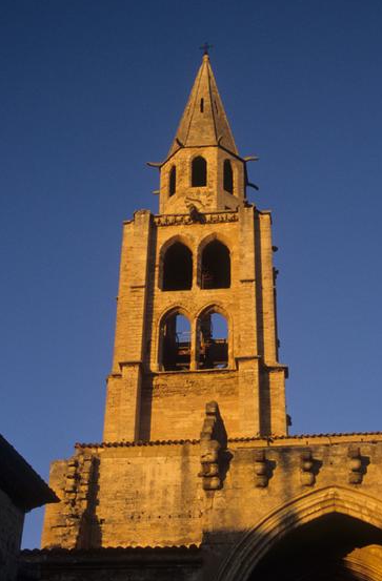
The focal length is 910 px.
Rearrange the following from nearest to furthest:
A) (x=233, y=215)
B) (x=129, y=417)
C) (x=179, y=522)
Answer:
(x=179, y=522) → (x=129, y=417) → (x=233, y=215)

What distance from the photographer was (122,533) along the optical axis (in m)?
19.5

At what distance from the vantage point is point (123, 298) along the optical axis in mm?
27324

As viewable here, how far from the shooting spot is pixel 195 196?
30678 millimetres

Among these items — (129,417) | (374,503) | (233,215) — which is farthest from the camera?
(233,215)

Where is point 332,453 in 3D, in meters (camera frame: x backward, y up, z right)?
(-14.69, -2.64, 2.29)

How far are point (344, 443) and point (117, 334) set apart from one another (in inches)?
496

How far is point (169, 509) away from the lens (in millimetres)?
19522

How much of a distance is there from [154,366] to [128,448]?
4.71m

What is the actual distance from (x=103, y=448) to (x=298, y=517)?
329 inches

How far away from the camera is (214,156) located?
3156 centimetres

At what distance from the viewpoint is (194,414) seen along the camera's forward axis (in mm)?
24432

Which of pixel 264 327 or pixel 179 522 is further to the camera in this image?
pixel 264 327

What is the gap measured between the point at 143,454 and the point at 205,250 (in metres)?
9.88

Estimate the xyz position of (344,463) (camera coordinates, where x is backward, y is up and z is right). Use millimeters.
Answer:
(-14531, -2785, 2464)

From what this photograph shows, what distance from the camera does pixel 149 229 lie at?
94.6ft

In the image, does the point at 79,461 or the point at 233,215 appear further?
the point at 233,215

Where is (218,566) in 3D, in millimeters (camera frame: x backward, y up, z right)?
(-13665, -4176, 413)

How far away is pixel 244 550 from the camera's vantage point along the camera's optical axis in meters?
13.8

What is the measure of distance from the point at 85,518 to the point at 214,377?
21.6 feet

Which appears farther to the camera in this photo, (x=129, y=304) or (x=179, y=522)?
(x=129, y=304)

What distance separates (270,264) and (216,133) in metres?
6.99

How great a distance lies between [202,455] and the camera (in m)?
14.7
